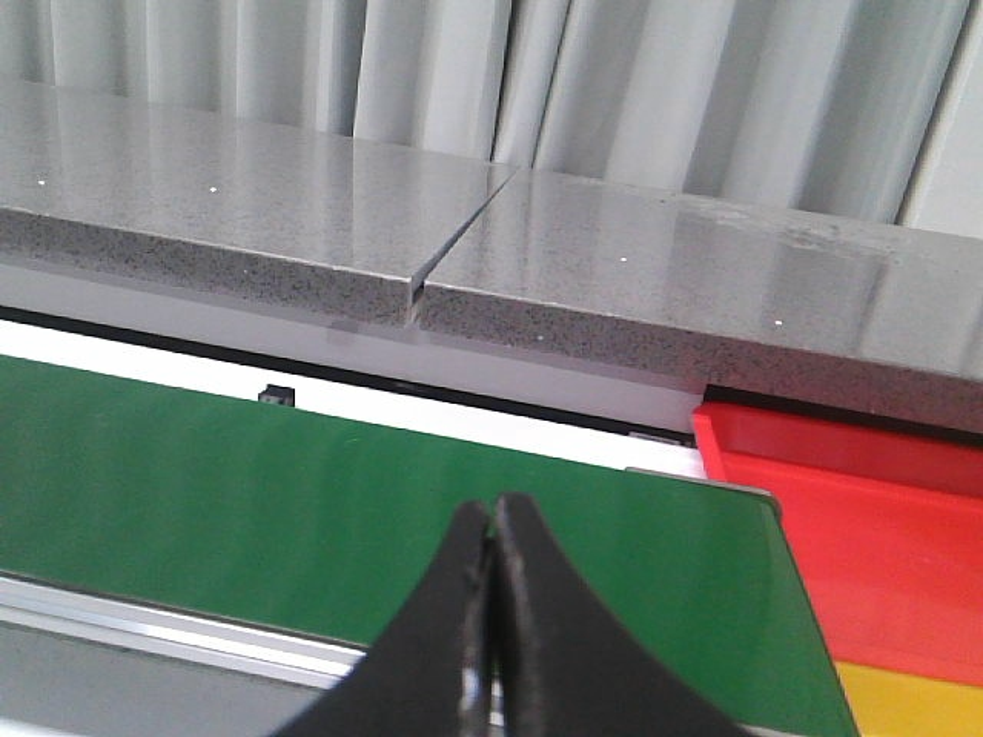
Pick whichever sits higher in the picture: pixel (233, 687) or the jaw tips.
the jaw tips
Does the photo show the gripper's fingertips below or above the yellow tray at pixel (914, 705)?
above
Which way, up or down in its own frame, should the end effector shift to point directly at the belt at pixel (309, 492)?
down
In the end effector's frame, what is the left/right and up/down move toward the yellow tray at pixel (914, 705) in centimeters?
18.4 to the right, then 19.3 down
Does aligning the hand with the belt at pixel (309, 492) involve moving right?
no
